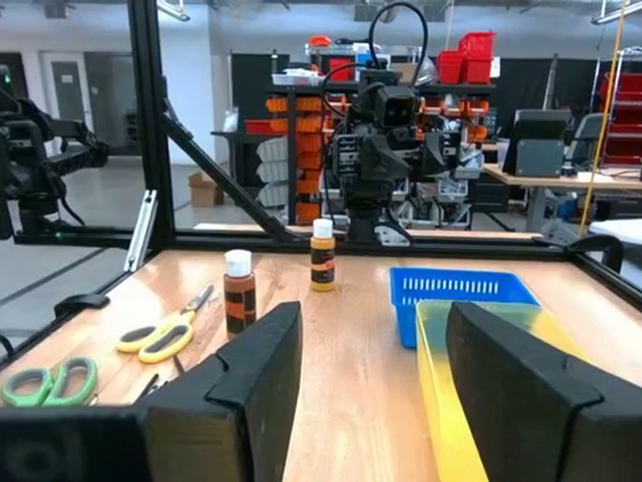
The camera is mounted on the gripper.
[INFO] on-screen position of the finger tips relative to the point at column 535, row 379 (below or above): above
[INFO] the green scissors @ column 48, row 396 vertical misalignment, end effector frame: 19.7 cm down
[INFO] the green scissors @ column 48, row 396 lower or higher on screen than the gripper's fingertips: lower
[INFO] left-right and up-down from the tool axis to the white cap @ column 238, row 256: 10.9 cm left, then 11.7 cm down
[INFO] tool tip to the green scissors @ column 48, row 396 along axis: 20.3 cm
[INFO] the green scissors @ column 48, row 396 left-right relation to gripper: left
